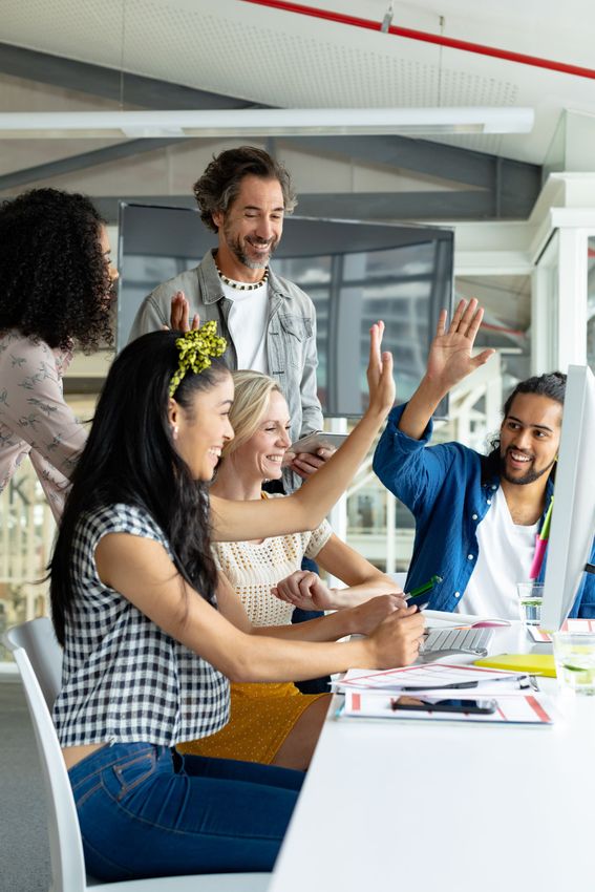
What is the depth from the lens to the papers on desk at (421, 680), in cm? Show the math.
Edge pixels: (340, 679), (530, 677)
True size parallel to the image plane ≈ 25.7 cm
Size in the image = √((530 - 340)² + (679 - 677)²) = 190 px
Focal length ≈ 1110 px
Distance from the camera = focal length × true size / size in the image = 1110 × 25.7 / 190 = 150.1 cm
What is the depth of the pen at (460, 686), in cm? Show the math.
Edge pixels: (402, 688), (533, 682)
True size parallel to the image plane ≈ 17.2 cm
Size in the image = √((533 - 402)² + (688 - 682)²) = 131 px
Distance from the camera = focal length × true size / size in the image = 1110 × 17.2 / 131 = 145.7 cm
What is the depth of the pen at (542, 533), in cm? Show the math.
Edge pixels: (552, 496), (535, 581)
True size parallel to the image plane ≈ 19.3 cm
Size in the image = √((552 - 535)² + (581 - 496)²) = 87 px
Distance from the camera = focal length × true size / size in the image = 1110 × 19.3 / 87 = 246.2 cm
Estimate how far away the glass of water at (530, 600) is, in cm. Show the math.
Edge pixels: (530, 581), (529, 625)
True size parallel to the image plane ≈ 7.9 cm
Size in the image = √((530 - 529)² + (625 - 581)²) = 44 px
Distance from the camera = focal length × true size / size in the image = 1110 × 7.9 / 44 = 199.3 cm
